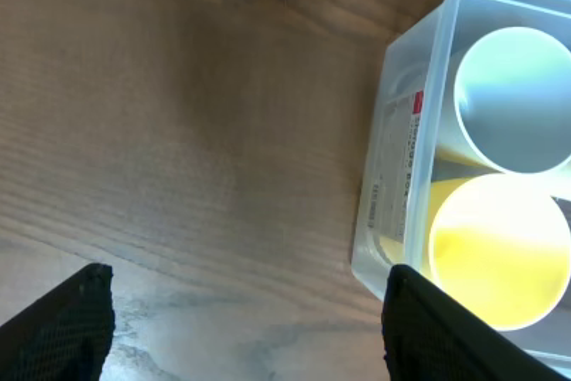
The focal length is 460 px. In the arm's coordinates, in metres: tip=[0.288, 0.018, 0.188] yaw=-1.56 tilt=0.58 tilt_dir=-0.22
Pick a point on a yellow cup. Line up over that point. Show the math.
Yellow cup: at (500, 251)
Going straight down, the gripper lands at: (190, 214)
Gap right in the picture: about 0.160 m
Gap up in the picture: about -0.014 m
Picture right, in the arm's axes = (cos(yaw), sin(yaw)) = (cos(-1.56), sin(-1.56)) = (0.011, -1.000)
Picture up, in the arm's axes = (-sin(yaw), cos(yaw)) = (1.000, 0.011)
Move = gap right * picture right + gap up * picture up = 0.160 * (0.011, -1.000) + (-0.014) * (1.000, 0.011) = (-0.012, -0.160) m
New position = tip + move = (0.288, 0.018) + (-0.012, -0.160) = (0.276, -0.142) m
Length of the move = sqrt((-0.012)^2 + (-0.160)^2) = 0.160 m
Already lined up (within 0.02 m)? 0.160 >= 0.02, so no
